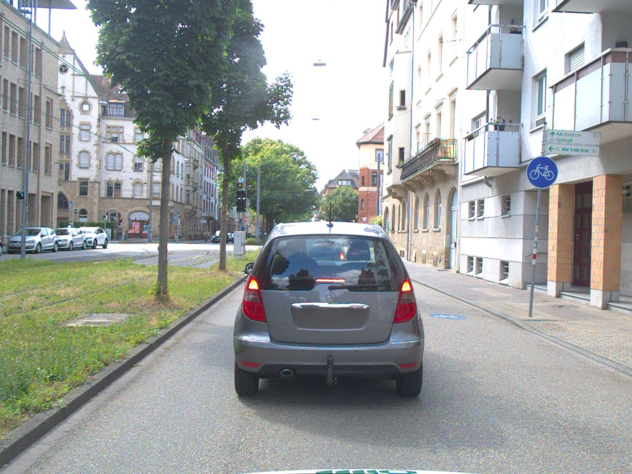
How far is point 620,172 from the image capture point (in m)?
13.5

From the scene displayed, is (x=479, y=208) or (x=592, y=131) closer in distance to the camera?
(x=592, y=131)

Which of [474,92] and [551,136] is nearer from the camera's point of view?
[551,136]

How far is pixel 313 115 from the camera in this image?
147ft

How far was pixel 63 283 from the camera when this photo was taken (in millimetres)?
16803

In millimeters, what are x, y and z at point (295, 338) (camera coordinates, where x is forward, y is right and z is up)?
(5543, -174, -841)

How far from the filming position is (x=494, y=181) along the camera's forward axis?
22.0 metres

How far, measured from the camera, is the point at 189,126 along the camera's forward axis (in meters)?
12.1

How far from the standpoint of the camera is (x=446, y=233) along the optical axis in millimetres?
29451

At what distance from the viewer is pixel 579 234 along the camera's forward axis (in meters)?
18.7

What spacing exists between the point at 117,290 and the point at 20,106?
115 feet

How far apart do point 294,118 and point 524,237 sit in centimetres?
804

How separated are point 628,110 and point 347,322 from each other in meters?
8.52

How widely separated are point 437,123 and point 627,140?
19568 millimetres

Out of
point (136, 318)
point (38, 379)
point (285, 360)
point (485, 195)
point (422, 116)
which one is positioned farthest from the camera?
point (422, 116)

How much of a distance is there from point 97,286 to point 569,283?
13319mm

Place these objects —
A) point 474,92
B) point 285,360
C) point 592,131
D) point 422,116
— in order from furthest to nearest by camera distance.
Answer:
1. point 422,116
2. point 474,92
3. point 592,131
4. point 285,360

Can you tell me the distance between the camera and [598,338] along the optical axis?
32.8 feet

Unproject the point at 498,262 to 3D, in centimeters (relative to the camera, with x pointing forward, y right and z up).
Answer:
(2134, 614, -84)

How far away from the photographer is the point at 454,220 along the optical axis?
94.6 ft

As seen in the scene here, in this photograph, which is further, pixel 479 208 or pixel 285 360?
pixel 479 208

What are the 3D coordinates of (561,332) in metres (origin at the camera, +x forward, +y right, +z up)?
(10.72, 4.17, -1.54)

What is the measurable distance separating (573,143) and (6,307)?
36.0ft
